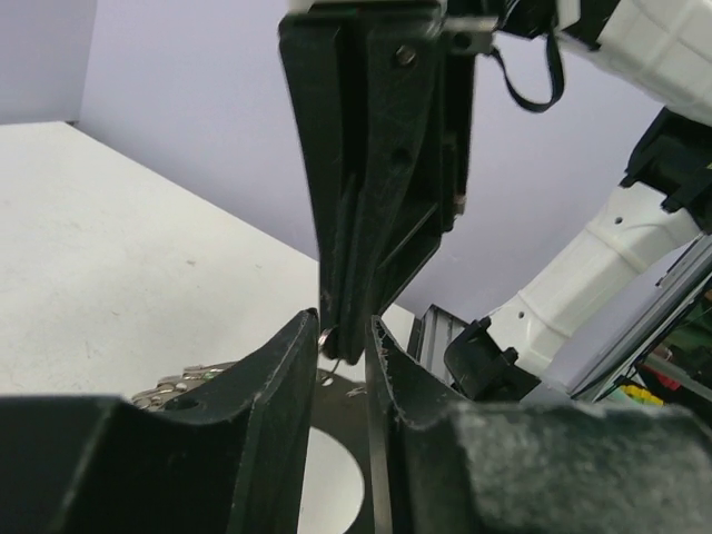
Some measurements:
### For this image, determine the depth of the surface at (x=112, y=368).
About 396mm

### Depth to the surface at (x=436, y=110), please.
About 163mm

### Taking 2000mm as the threshold, is the surface at (x=450, y=308) beyond it from the camera? (yes/no)
No

### The surface at (x=512, y=247) is how far from the camera?
About 713mm

### I need to know: is the surface at (x=517, y=199) nearer the camera than the surface at (x=188, y=162) is? (yes/no)
Yes

### What depth does the camera see the surface at (x=561, y=368) at?
About 755mm

